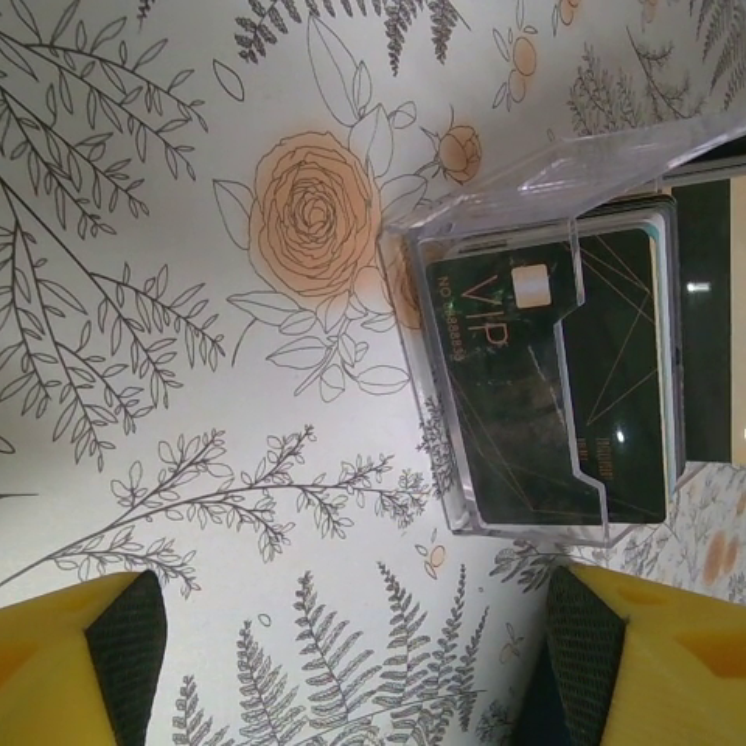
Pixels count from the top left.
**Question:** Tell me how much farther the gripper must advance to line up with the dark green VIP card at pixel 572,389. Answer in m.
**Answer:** 0.066 m more.

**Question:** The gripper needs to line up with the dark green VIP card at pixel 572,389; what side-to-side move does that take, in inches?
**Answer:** 2.2 in right, more or less.

